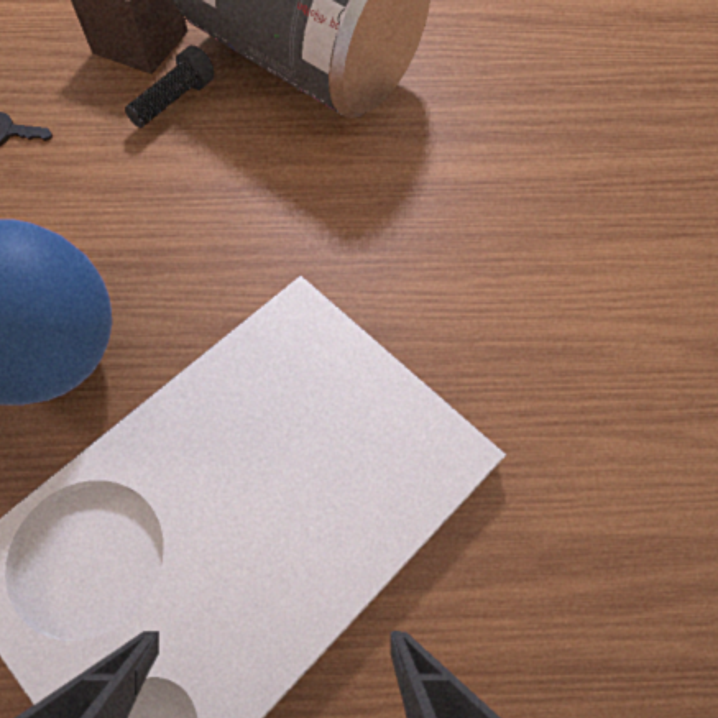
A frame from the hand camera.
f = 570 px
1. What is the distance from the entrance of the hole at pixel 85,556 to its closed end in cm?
0.7
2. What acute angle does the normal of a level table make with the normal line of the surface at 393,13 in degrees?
90
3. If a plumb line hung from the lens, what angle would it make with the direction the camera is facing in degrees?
27
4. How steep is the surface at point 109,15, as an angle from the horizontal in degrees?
90
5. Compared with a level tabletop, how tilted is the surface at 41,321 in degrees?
52
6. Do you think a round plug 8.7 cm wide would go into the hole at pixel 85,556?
Nope
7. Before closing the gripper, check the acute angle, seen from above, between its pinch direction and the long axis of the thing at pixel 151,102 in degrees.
53
